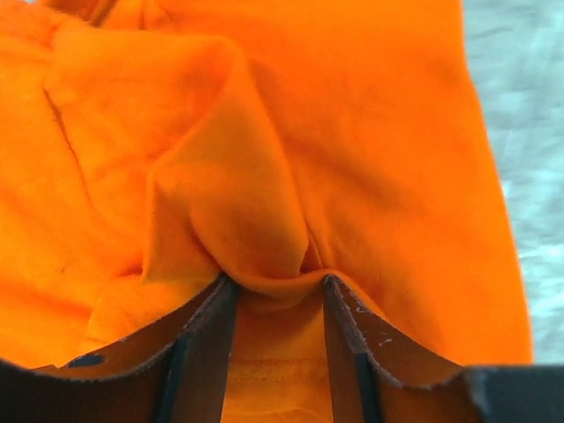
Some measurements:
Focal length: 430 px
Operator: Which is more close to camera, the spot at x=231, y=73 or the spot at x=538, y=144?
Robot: the spot at x=231, y=73
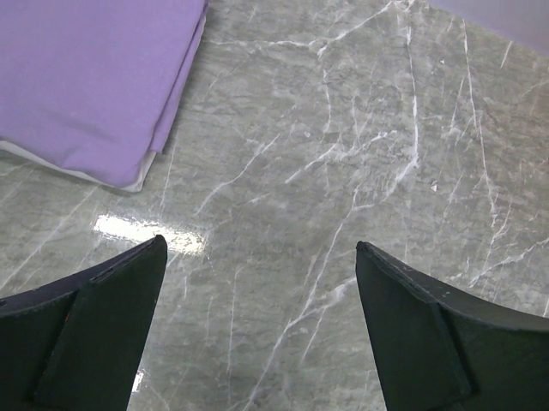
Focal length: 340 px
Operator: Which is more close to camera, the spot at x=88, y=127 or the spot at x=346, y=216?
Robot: the spot at x=88, y=127
